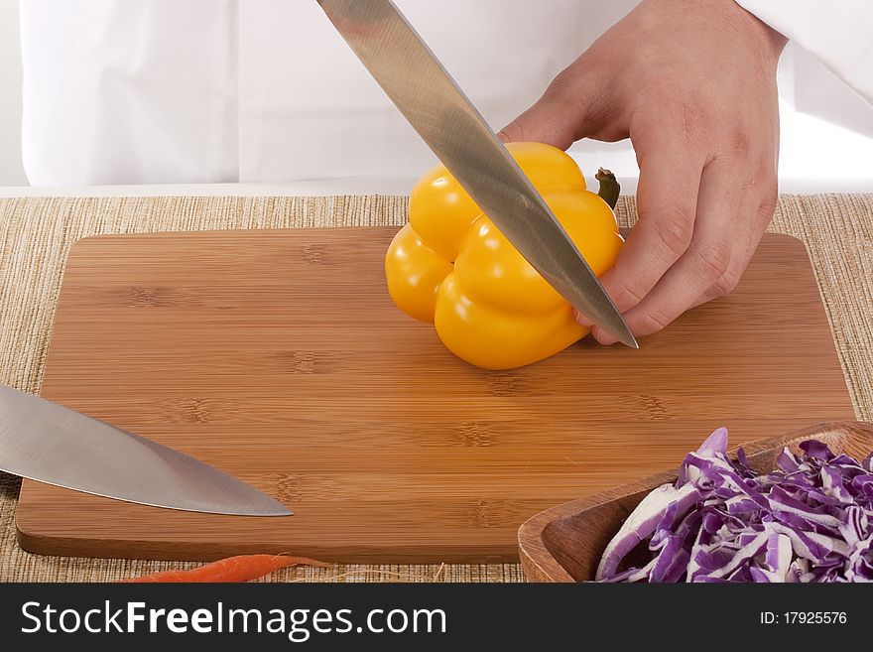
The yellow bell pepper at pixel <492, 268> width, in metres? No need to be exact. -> 0.09 metres
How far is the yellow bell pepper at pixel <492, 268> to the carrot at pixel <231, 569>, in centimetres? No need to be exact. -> 16 centimetres
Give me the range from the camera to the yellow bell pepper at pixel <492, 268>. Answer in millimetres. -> 668 millimetres
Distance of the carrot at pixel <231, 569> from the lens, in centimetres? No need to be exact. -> 63 centimetres
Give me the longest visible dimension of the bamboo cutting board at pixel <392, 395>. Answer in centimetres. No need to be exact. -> 34 centimetres
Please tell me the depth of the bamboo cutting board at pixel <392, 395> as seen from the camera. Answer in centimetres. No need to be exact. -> 69 centimetres
